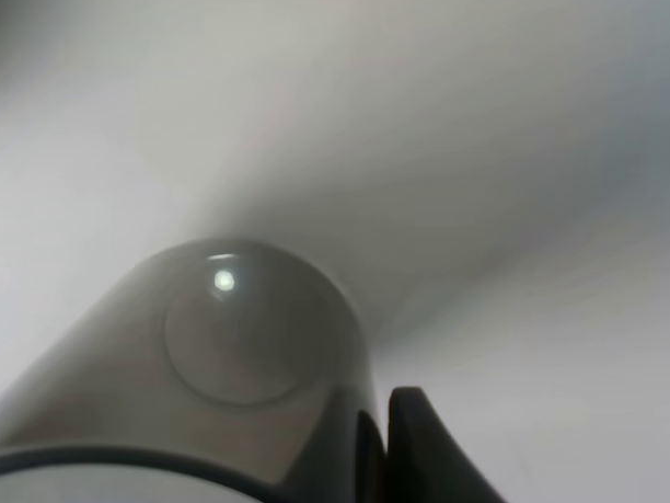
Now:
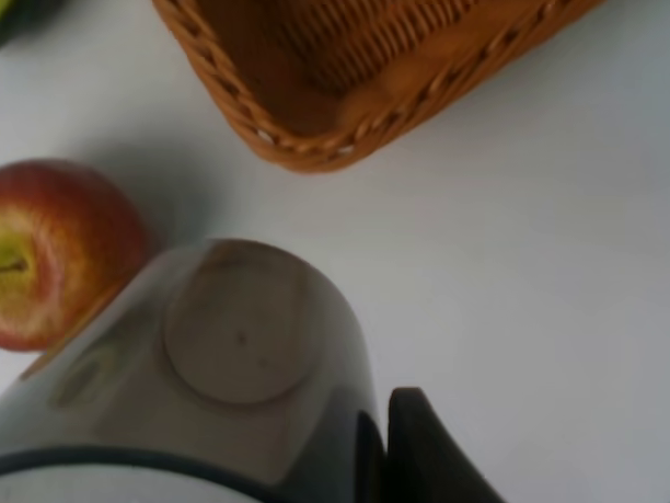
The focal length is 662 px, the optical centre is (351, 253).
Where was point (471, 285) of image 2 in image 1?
[616, 125]
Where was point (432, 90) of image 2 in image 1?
out of view
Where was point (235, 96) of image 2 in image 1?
out of view
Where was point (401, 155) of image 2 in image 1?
out of view
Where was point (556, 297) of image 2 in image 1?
out of view
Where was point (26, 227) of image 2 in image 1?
out of view
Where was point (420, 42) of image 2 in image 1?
out of view
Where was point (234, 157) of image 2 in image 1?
out of view
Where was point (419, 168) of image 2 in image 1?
out of view
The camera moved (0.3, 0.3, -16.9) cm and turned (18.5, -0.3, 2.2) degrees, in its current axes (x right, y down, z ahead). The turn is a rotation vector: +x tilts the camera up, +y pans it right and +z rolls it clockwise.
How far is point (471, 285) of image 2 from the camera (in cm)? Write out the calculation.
In image 1: (616, 125)
Lens distortion: small
Without the rotation = (616, 125) rotated by (-18.5, 0.3, -2.2) degrees = (616, 331)
Parallax in x = 616 - 471 = 145 px
Pixels from centre = 616 - 351 = 265 px
Depth = (focal length · move right - pixels from centre · move ahead) / parallax = (662 · 0.3 - 265 · (-16.9)) / 145 = (198.6 - (-4478.5)) / 145 = 4677.1 / 145 = 32.3 cm
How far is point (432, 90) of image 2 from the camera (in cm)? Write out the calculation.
In image 1: out of view, so can't triangulate
Estimated depth ≈ 24.7 cm
